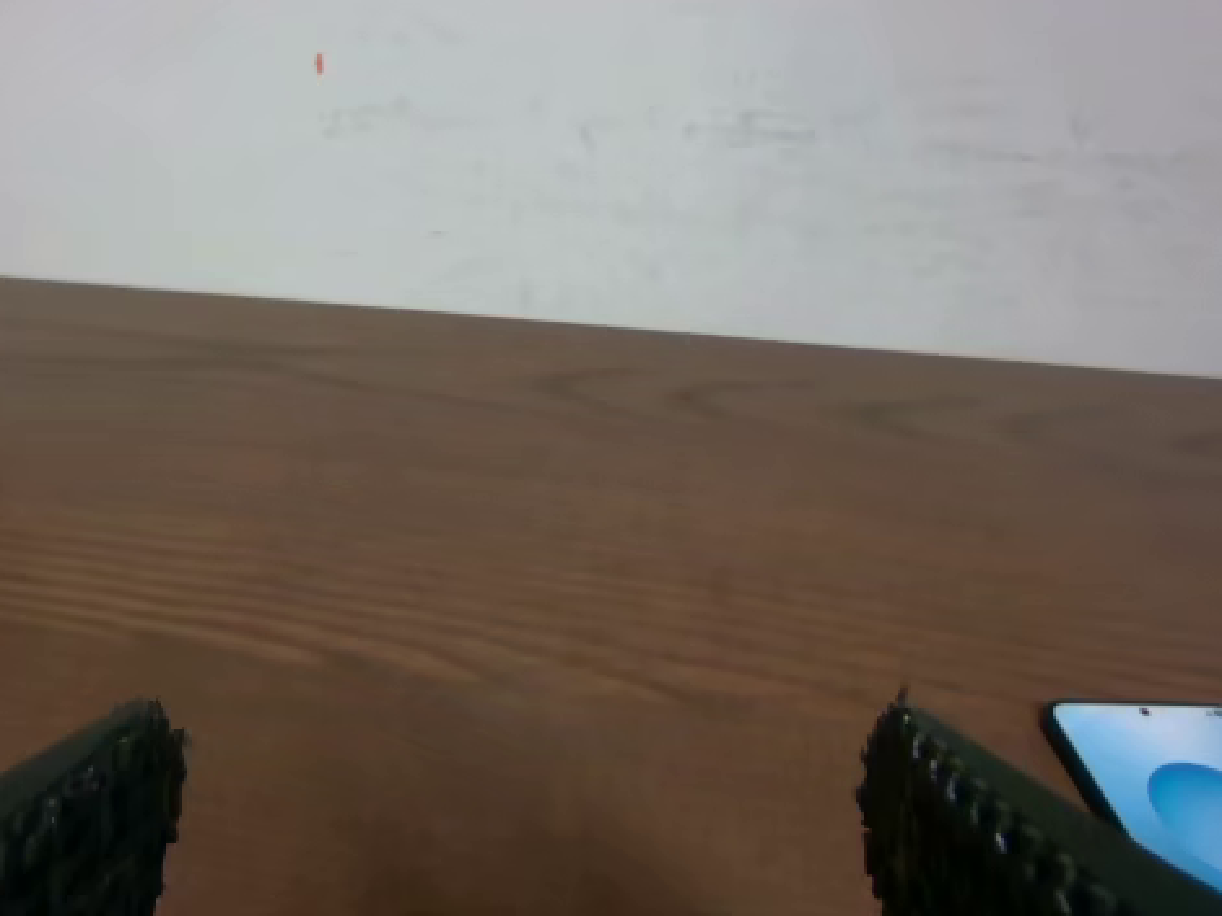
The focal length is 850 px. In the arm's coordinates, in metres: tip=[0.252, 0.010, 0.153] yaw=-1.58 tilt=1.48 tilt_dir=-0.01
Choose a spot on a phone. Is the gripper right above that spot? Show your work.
Phone: at (1179, 771)
Going straight down, the gripper lands: below the picture
Error right in the picture ~ 0.233 m
Error up in the picture ~ 0.125 m
Picture right, in the arm's axes = (cos(yaw), sin(yaw)) = (cos(-1.58), sin(-1.58)) = (-0.009, -1.000)
Picture up, in the arm's axes = (-sin(yaw), cos(yaw)) = (1.000, -0.009)
Move = error right * picture right + error up * picture up = 0.233 * (-0.009, -1.000) + 0.125 * (1.000, -0.009) = (0.123, -0.234) m
New position = tip + move = (0.252, 0.010) + (0.123, -0.234) = (0.375, -0.224) m
Distance to move = sqrt(0.123**2 + (-0.234)**2) = 0.264 m
Lined up (within 0.02 m)? 0.264 >= 0.02, so no
